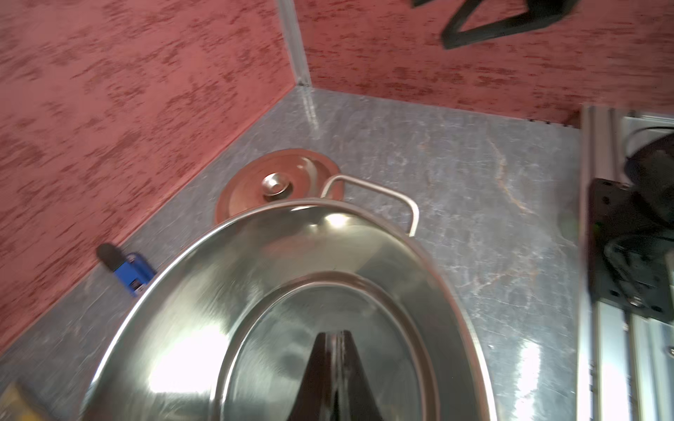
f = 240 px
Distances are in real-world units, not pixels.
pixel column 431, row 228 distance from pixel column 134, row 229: 58.2 cm
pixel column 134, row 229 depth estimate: 49.2 cm
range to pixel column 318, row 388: 6.6 cm
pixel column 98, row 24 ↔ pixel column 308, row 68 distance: 51.6 cm
